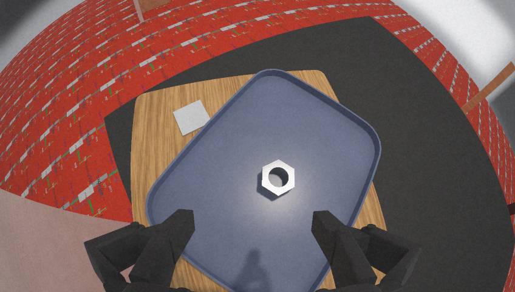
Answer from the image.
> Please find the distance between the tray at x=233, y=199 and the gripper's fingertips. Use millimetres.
approx 130 millimetres
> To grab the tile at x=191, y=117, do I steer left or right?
Left for the tile at x=191, y=117.
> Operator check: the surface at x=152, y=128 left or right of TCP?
The answer is left.
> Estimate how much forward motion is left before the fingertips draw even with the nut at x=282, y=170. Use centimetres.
Around 13.4 centimetres to go.
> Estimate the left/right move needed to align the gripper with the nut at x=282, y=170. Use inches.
Maybe 1.4 inches right.
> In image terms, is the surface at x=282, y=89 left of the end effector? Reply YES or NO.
NO
